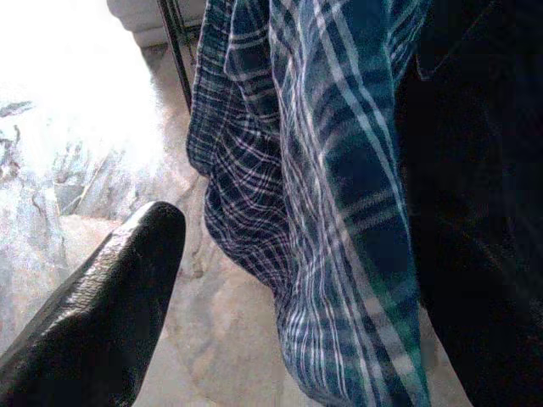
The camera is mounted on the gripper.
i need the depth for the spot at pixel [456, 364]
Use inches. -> 3.0 inches
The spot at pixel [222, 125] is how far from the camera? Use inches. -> 9.7 inches
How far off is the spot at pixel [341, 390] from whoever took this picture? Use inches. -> 3.1 inches
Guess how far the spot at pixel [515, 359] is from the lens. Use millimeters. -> 60 millimeters
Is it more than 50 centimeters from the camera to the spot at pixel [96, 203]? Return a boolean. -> true
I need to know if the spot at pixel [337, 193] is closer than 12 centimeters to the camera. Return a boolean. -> true
